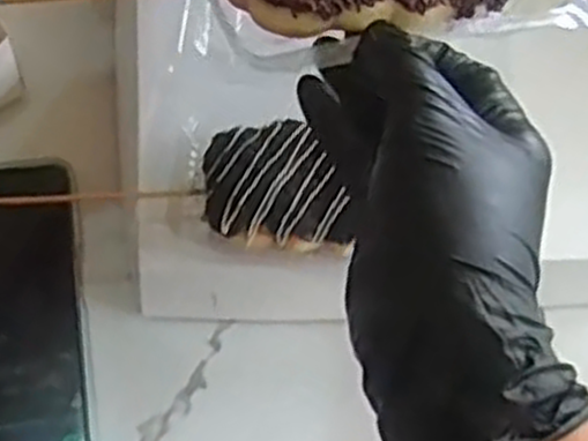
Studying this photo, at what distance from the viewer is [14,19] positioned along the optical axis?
19.33 inches

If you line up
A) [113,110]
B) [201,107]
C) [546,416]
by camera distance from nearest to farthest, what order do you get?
[546,416] < [201,107] < [113,110]

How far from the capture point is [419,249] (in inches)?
10.35

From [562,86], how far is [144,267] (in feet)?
0.74

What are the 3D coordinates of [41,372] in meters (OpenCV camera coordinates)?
(-0.121, 0.073, 0.437)

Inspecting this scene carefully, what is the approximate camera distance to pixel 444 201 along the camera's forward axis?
262mm

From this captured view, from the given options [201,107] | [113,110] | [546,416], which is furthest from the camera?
[113,110]

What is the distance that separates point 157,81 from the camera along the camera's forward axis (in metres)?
0.43

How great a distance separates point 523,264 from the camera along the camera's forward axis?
26.4 cm

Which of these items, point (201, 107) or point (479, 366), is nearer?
point (479, 366)

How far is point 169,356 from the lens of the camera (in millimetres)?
453

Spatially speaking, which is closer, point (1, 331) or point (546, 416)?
point (546, 416)

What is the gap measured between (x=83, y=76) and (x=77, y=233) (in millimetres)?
101

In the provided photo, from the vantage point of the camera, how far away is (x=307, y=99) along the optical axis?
13.31 inches

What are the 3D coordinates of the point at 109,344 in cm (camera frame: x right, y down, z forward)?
(-9.0, 6.1, 44.7)

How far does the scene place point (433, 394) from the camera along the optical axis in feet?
0.82

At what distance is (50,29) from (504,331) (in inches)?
13.61

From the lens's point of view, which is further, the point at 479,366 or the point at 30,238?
the point at 30,238

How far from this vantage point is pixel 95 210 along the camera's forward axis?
0.48m

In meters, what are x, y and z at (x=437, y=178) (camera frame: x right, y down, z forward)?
(0.041, -0.012, 0.266)

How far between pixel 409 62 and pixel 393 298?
0.265 feet

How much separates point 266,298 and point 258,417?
0.06m

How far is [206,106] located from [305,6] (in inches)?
4.92
